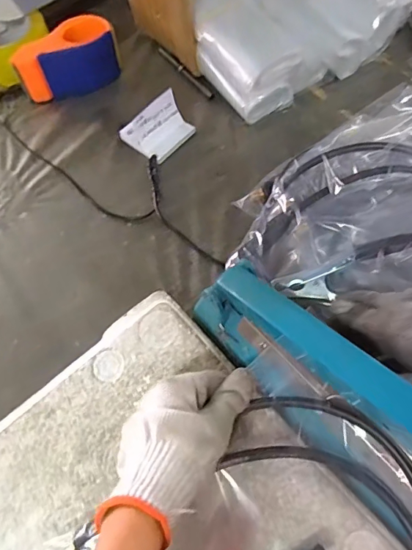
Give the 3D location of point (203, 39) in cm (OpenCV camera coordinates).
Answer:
(-0.3, -31.3, 58.3)

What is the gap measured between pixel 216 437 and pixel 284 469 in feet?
0.293

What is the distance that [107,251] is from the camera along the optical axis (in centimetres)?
54.1

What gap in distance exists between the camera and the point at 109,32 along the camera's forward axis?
0.629 meters

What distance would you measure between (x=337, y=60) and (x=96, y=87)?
0.355 metres

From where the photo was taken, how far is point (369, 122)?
21.39 inches

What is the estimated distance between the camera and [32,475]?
0.379 meters

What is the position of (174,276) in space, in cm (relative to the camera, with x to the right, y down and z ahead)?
(-3.7, 0.2, 52.1)

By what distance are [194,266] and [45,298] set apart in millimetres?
182

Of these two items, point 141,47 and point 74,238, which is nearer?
point 74,238

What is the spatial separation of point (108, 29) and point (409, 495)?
66.7 cm

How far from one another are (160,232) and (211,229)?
0.063 meters

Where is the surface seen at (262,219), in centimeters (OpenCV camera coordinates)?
(6.4, -6.3, 49.6)

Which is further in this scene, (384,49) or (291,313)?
(384,49)

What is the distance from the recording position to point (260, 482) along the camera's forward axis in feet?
1.190

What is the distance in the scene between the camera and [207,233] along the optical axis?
541 millimetres

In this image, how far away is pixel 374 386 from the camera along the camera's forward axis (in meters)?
0.287

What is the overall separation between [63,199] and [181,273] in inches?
7.80

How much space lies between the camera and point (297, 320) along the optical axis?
339 mm

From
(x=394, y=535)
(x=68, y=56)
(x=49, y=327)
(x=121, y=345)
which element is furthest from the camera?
(x=68, y=56)

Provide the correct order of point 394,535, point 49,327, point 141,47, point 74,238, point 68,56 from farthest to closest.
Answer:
point 141,47
point 68,56
point 74,238
point 49,327
point 394,535

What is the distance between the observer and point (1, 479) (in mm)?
379

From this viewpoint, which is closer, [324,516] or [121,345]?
[324,516]
